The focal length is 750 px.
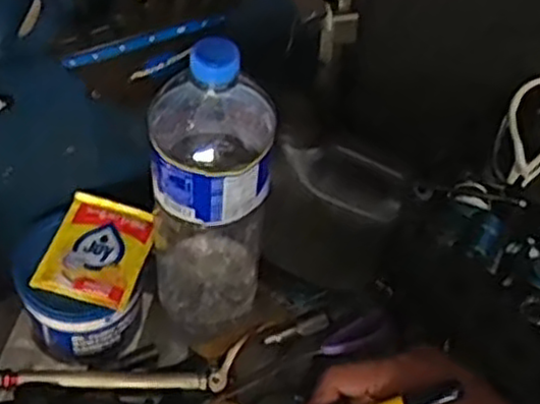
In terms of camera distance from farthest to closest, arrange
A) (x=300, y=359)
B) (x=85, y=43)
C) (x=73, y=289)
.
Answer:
1. (x=300, y=359)
2. (x=73, y=289)
3. (x=85, y=43)

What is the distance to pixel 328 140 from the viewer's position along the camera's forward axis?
0.565 metres

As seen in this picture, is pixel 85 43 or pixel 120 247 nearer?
pixel 85 43

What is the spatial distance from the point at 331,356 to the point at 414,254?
0.119 m

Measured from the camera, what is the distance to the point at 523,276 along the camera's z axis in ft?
2.195

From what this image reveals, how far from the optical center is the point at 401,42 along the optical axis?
0.671m

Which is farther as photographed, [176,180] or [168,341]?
[168,341]

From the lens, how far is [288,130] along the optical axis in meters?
0.565

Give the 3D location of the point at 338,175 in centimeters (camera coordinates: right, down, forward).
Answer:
(5.3, -2.1, 57.5)

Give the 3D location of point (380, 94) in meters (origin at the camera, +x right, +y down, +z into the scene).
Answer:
(0.102, -0.100, 0.692)

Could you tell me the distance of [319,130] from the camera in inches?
22.33

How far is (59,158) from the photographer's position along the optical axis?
23.71 inches

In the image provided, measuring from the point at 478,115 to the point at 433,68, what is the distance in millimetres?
70

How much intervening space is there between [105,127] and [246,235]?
173mm

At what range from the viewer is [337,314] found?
68.0 cm

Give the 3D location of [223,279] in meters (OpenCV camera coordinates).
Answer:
(-0.044, 0.073, 0.712)

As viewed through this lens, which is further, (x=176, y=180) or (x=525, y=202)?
(x=525, y=202)

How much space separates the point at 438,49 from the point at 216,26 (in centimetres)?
25.0

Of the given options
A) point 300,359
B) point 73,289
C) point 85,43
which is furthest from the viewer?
point 300,359

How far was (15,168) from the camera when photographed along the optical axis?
22.88 inches

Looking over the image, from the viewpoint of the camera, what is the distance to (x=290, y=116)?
1.840 feet

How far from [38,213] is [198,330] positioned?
0.174 meters

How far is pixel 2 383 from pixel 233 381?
0.191 metres
